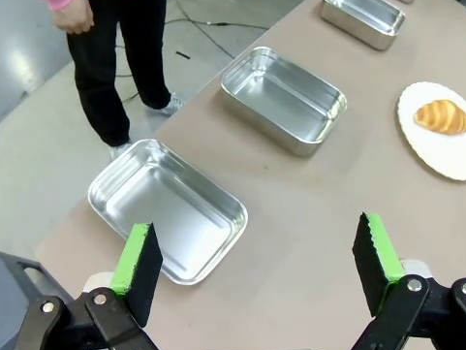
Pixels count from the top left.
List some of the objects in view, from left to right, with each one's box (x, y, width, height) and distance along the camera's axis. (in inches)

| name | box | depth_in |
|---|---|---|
| silver metal tray | [88, 140, 160, 145] | 18.3 |
| silver metal tray | [222, 48, 125, 108] | 23.2 |

